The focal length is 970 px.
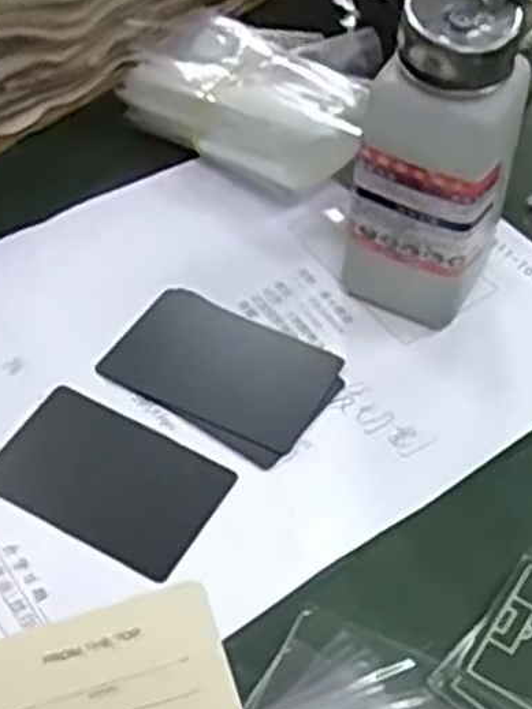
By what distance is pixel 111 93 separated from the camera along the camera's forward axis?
51.1 centimetres

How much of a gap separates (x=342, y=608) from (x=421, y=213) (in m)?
0.152

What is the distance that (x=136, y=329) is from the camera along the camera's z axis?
419 mm

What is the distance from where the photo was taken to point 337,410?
39.0cm

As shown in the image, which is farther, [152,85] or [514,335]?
[152,85]

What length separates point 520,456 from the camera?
0.373 metres

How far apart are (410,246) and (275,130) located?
0.101m

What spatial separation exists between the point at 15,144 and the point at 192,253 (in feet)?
0.380

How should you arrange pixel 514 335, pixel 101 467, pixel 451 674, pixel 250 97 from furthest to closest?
1. pixel 250 97
2. pixel 514 335
3. pixel 101 467
4. pixel 451 674

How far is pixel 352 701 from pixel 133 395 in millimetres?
154

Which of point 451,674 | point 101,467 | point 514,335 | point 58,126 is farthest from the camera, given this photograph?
point 58,126

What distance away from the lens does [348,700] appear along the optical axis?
0.312 m

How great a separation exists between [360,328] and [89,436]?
124mm

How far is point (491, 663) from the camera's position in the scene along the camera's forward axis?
1.027 ft

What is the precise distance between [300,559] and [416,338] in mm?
120

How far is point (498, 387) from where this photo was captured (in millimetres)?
397

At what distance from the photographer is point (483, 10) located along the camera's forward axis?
343mm

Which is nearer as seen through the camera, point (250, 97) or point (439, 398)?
point (439, 398)

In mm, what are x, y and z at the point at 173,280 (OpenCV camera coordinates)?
(-41, -32, 435)

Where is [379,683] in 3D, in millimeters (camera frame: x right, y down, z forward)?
(38, 111, 316)

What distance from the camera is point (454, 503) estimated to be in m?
0.361

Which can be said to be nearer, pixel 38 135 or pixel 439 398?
pixel 439 398

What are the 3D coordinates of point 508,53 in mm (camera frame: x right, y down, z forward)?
(82, -101, 342)
